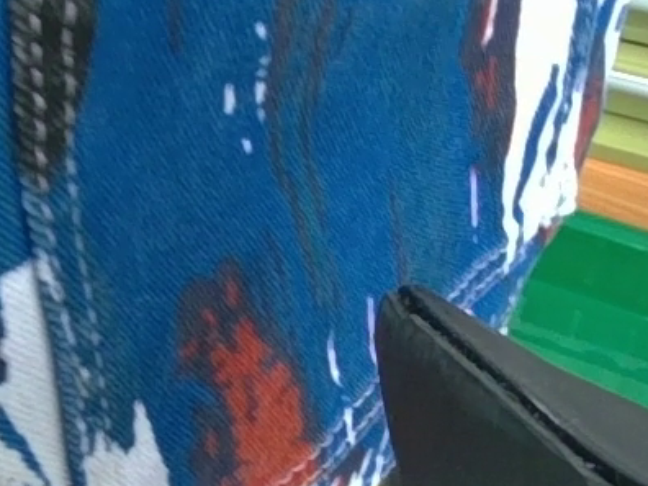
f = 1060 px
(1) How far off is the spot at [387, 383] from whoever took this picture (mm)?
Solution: 150
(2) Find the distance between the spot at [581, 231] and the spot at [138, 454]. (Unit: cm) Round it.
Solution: 41
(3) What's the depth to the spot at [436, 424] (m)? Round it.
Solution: 0.13
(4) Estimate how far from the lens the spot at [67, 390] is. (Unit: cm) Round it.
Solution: 13
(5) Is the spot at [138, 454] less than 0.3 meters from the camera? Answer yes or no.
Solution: yes
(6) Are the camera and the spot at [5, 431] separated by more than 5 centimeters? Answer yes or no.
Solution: yes
